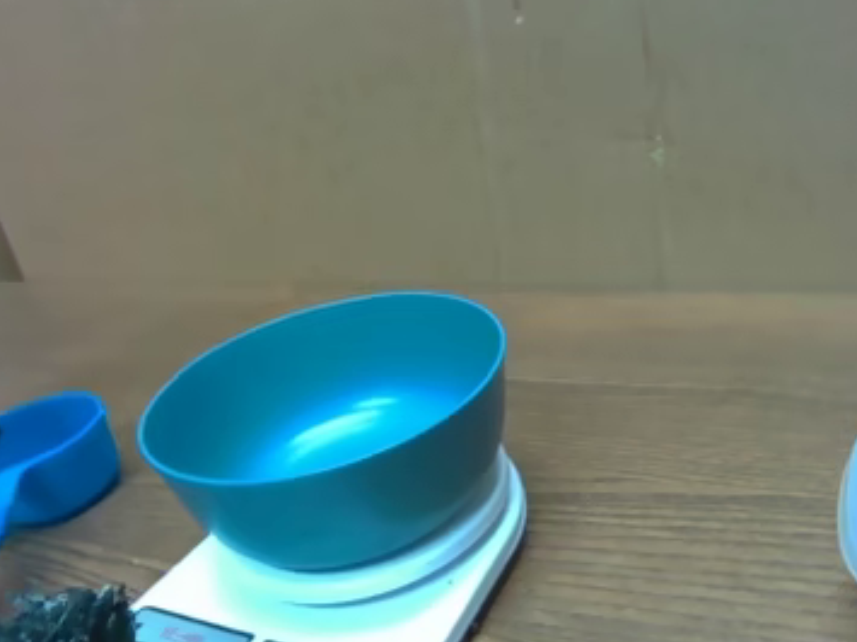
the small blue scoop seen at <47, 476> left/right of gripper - Left.
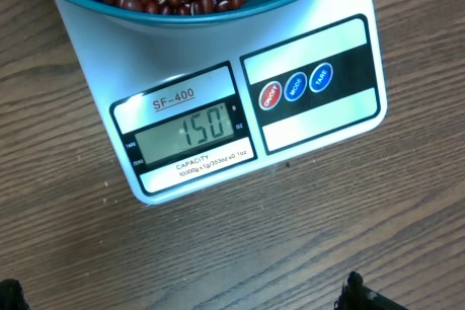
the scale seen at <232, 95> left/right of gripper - Right.
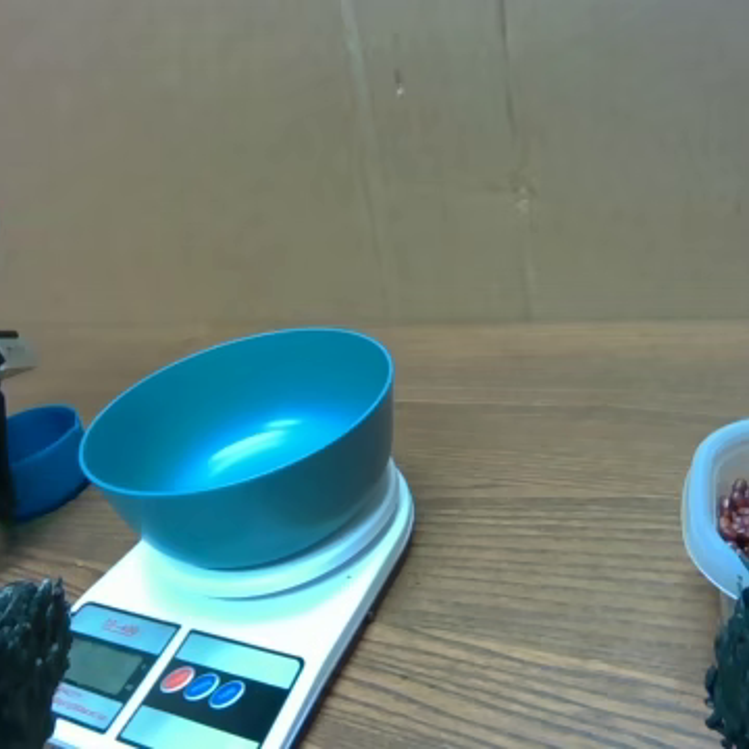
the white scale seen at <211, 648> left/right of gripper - Left.
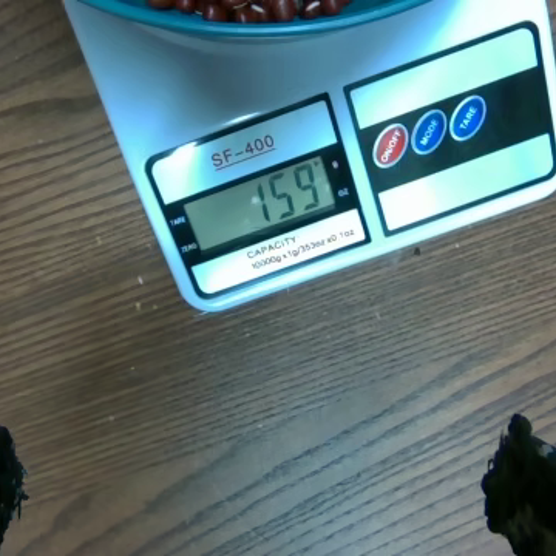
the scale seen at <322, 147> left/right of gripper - Right.
